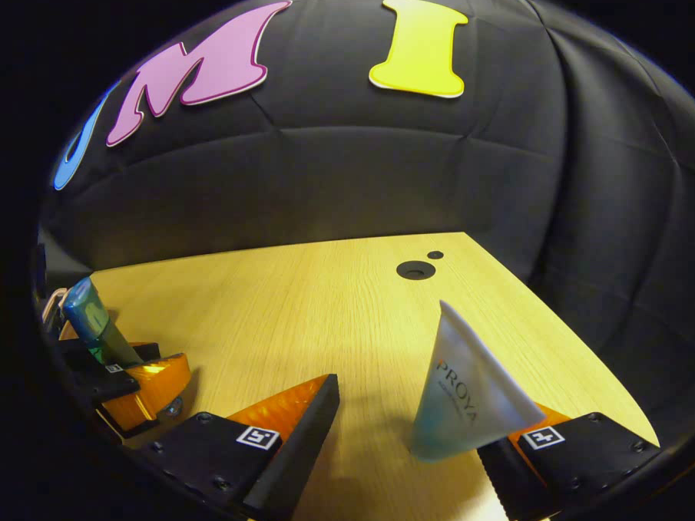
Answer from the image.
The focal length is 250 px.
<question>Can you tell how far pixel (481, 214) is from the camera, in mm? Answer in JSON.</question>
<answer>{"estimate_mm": 416}</answer>
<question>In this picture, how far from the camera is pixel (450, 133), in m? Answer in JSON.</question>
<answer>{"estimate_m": 0.326}</answer>
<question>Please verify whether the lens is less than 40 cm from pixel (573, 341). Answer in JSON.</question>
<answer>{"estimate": true}</answer>
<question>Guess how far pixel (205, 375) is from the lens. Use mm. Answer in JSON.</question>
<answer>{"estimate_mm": 192}</answer>
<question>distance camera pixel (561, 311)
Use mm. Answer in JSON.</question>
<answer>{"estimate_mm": 407}</answer>
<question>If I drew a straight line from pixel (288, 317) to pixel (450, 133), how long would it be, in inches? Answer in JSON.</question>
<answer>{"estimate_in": 15.3}</answer>
